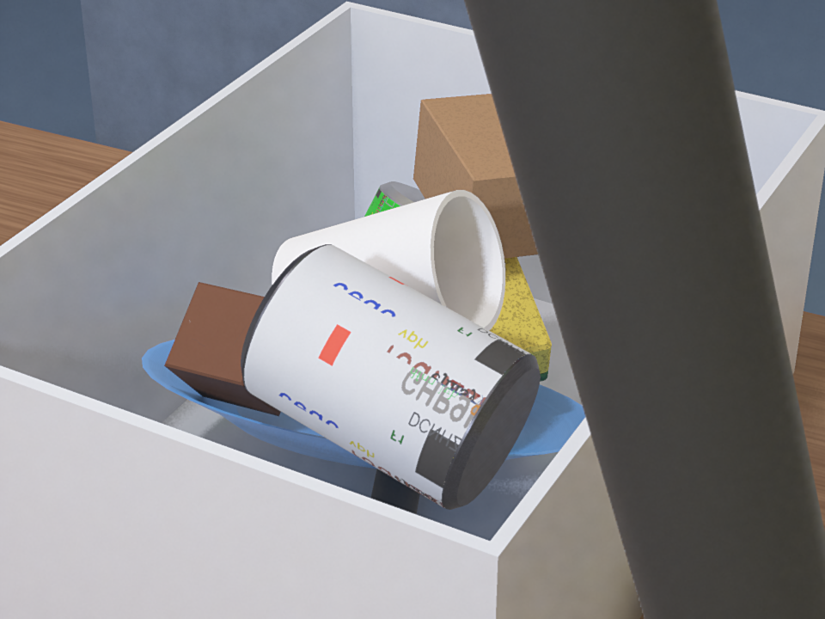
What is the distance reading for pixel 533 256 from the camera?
1070mm

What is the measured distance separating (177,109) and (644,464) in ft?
6.859

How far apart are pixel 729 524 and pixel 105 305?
51.3 cm

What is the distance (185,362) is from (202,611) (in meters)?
0.128

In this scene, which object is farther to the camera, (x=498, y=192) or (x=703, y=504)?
(x=498, y=192)

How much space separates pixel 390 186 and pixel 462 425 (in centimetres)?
28.5

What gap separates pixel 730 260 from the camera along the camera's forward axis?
41.1cm

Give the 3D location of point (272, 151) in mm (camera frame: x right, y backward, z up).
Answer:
(-80, -1009, 91)

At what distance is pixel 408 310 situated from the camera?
72.7 cm

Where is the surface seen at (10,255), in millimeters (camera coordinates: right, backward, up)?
(-188, -818, 25)

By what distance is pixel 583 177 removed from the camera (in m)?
0.392

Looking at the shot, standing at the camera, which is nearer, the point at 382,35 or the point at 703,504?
the point at 703,504

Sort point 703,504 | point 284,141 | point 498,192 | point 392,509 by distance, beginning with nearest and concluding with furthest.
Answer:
1. point 703,504
2. point 392,509
3. point 498,192
4. point 284,141

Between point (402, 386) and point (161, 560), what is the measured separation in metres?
0.131

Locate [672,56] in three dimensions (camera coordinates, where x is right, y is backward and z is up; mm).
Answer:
(56, -378, 55)

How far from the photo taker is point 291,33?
2.321 m

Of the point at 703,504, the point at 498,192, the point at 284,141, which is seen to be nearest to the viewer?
the point at 703,504

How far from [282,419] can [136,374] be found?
11.7 centimetres

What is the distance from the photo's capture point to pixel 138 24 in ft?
7.948

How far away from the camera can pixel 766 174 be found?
0.962 metres

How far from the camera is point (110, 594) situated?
0.772 m

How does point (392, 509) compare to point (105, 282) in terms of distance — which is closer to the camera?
point (392, 509)

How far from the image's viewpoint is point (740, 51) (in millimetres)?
3228
